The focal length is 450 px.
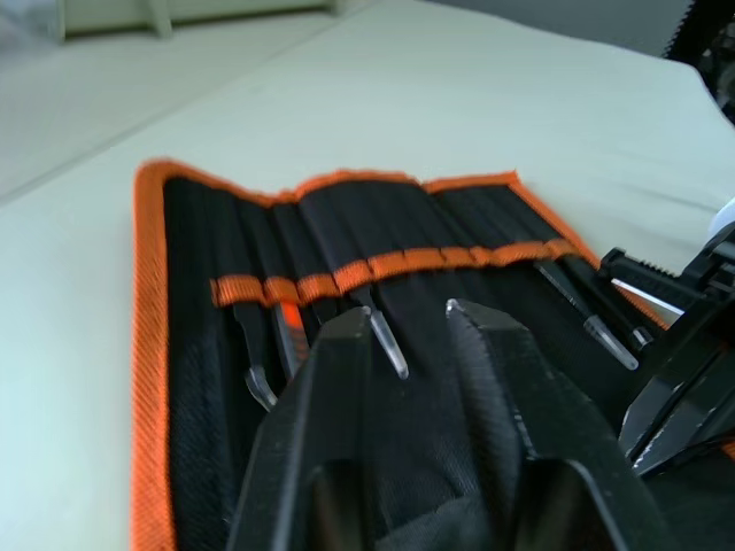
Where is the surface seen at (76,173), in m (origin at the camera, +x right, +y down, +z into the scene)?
(-0.143, -0.048, 0.220)

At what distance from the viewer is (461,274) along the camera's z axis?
0.191m

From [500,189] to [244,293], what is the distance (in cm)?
15.6

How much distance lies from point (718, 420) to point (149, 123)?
29.5 cm

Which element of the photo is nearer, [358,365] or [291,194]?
[358,365]

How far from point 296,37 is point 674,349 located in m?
0.393

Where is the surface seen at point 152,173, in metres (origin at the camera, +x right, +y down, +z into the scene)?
(-0.094, -0.043, 0.196)

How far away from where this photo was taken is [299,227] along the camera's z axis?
0.198m

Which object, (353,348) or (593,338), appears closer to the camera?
(353,348)

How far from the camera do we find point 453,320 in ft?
0.322

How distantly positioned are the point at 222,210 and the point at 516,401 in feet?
0.533

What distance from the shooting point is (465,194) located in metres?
0.240

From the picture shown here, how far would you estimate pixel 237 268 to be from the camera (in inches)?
6.63

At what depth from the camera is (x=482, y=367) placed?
0.239 ft

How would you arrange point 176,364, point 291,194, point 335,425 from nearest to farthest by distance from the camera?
1. point 335,425
2. point 176,364
3. point 291,194

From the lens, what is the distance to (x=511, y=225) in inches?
8.82

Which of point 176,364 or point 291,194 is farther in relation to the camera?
point 291,194

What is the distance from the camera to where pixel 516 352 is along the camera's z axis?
0.070 meters

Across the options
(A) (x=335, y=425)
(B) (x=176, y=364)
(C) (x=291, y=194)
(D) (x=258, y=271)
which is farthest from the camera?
(C) (x=291, y=194)

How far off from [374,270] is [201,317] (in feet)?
0.216

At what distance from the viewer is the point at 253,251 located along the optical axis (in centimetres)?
18.1

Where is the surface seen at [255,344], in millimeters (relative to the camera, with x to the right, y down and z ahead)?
(-36, 23, 145)

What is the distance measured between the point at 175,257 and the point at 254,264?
0.029m
